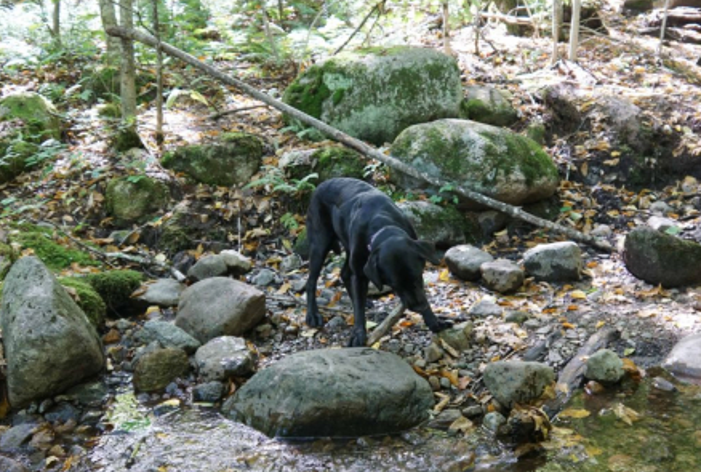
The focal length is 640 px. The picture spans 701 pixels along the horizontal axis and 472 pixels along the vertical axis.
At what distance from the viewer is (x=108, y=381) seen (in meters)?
5.24

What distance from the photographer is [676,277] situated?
5.93 metres

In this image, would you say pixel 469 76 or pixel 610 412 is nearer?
pixel 610 412

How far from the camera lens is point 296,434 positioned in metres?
4.30

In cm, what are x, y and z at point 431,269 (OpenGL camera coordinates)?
(90, -37, -694)

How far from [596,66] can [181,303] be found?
8567 mm

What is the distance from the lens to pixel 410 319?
5.92 m

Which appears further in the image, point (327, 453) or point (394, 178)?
point (394, 178)

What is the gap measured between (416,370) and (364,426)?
0.87 meters

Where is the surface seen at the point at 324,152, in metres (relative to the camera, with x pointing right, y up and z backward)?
(-0.32, 1.07, -8.38)

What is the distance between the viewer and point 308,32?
445 inches

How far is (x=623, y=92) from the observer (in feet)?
31.4

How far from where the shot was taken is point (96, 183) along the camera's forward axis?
8336mm

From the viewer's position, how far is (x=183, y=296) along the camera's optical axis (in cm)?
614

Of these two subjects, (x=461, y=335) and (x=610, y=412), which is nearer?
(x=610, y=412)

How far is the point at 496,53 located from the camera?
1162 cm

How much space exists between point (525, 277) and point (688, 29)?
33.1 feet

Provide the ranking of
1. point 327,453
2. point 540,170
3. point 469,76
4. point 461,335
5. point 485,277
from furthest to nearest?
1. point 469,76
2. point 540,170
3. point 485,277
4. point 461,335
5. point 327,453

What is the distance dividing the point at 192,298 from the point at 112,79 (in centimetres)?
623

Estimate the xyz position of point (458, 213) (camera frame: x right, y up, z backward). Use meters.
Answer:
(1.30, 0.27, -7.50)

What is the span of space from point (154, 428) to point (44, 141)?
5929 millimetres

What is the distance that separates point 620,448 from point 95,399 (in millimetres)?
3788

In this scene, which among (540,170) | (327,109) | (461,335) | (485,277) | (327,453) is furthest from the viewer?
(327,109)
